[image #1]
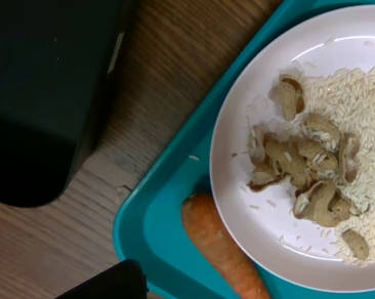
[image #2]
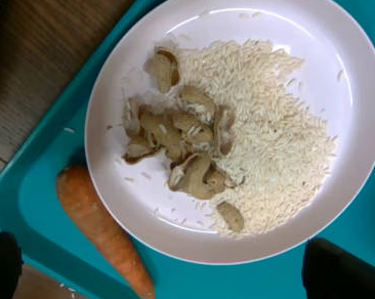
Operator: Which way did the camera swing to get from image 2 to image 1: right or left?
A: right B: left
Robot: B
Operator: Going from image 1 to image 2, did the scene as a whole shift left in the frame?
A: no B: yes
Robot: B
